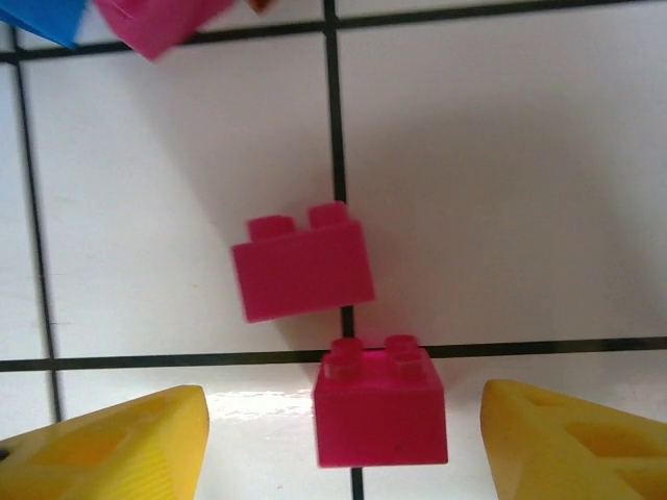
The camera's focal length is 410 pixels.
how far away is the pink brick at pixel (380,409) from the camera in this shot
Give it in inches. The pink brick at pixel (380,409) sits about 3.7 in away.
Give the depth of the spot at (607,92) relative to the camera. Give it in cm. Roughly 11.5 cm.
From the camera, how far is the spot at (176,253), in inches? 5.1 in.
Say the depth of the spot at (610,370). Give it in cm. 12.1 cm, roughly.
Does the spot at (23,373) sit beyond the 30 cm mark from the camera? No.
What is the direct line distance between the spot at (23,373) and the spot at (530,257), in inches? Estimated: 6.6 in.
